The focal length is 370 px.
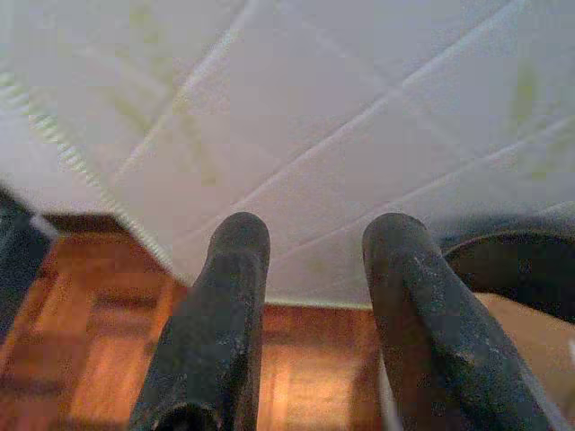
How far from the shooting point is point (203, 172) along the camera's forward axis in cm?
34.7

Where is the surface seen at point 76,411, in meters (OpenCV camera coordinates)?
(-0.349, 0.322, 0.593)

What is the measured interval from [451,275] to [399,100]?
0.218 metres

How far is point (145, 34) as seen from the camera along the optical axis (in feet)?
0.771

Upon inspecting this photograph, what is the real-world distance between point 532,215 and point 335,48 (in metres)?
0.274

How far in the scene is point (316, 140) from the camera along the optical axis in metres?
0.301

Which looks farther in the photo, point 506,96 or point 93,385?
point 93,385

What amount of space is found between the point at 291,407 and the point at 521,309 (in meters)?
0.361

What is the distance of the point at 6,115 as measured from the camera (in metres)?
0.463

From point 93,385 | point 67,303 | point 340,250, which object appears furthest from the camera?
point 67,303

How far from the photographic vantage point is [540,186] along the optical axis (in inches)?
12.92

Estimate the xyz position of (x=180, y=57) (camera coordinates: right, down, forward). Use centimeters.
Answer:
(-7.5, -10.8, 24.7)

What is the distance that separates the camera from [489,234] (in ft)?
1.172

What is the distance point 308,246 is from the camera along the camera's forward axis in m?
0.449

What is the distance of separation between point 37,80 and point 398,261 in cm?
31.1

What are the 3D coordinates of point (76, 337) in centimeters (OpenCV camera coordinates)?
(-38.8, 22.2, 65.8)

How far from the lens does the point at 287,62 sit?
0.801 feet

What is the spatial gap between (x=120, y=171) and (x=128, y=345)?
0.415m

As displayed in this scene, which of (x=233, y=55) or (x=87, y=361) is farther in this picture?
(x=87, y=361)

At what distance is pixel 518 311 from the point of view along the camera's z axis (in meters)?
0.389

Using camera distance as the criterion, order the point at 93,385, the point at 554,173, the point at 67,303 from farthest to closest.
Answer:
the point at 67,303 > the point at 93,385 > the point at 554,173

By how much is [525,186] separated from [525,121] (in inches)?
3.25

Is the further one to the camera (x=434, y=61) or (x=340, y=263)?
(x=340, y=263)
